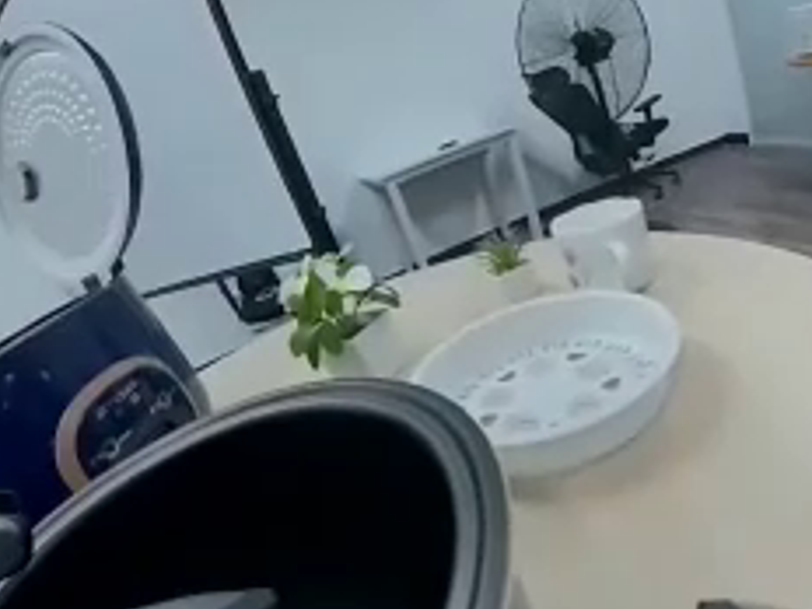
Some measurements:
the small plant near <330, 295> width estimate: 0.095m
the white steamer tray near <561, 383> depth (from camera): 0.428m
